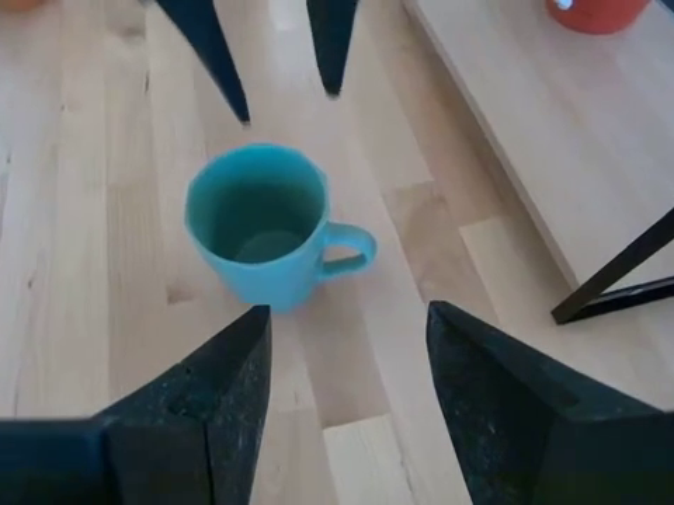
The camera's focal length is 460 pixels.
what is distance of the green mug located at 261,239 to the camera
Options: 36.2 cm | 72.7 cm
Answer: 36.2 cm
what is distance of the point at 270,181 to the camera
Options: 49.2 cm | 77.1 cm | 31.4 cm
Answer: 31.4 cm
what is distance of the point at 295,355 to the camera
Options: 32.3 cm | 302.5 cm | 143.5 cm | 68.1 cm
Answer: 32.3 cm
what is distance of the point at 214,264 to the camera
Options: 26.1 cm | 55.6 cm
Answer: 26.1 cm
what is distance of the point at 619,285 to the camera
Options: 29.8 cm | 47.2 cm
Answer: 29.8 cm
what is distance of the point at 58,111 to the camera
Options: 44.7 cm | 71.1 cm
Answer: 44.7 cm
